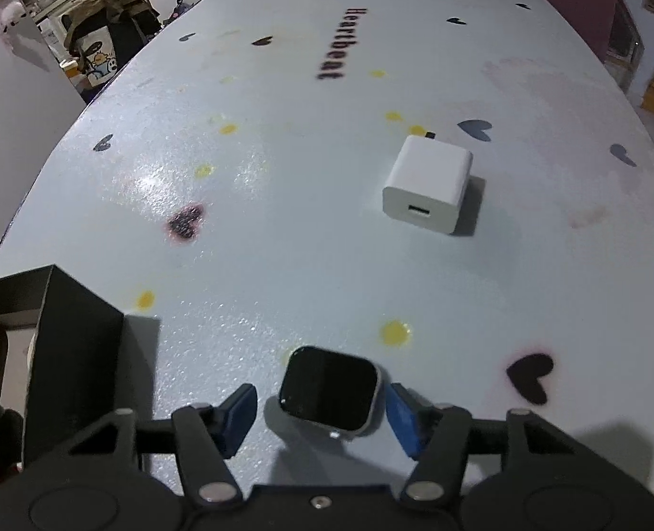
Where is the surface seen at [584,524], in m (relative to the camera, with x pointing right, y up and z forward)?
(0.043, -0.041, 0.034)

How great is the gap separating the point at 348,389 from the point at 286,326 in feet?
0.168

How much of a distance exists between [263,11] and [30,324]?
0.518 metres

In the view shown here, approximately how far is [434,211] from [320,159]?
0.095 meters

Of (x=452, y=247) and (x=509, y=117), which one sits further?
(x=509, y=117)

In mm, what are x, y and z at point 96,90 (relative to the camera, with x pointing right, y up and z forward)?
(-885, 713, 1046)

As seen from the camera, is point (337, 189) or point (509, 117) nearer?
point (337, 189)

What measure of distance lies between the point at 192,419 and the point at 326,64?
341 mm

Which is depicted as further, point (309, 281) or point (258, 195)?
point (258, 195)

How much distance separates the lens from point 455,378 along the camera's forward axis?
161 millimetres

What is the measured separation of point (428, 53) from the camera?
0.314 meters

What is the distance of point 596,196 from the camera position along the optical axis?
0.675ft

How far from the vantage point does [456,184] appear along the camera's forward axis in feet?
0.612

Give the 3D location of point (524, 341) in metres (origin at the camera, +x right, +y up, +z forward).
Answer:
(0.105, -0.038, 0.165)

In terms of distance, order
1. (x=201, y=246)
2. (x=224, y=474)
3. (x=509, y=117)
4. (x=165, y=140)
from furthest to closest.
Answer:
(x=165, y=140)
(x=509, y=117)
(x=201, y=246)
(x=224, y=474)

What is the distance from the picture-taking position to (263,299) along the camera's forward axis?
0.643 feet

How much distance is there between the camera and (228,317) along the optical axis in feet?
0.634

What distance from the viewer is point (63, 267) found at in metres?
0.236

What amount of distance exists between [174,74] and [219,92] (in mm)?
113

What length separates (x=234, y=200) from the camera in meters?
0.237

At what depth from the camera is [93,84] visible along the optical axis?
3.359ft

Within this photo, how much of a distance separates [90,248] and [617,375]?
0.376 m

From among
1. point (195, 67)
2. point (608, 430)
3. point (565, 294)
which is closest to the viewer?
point (608, 430)
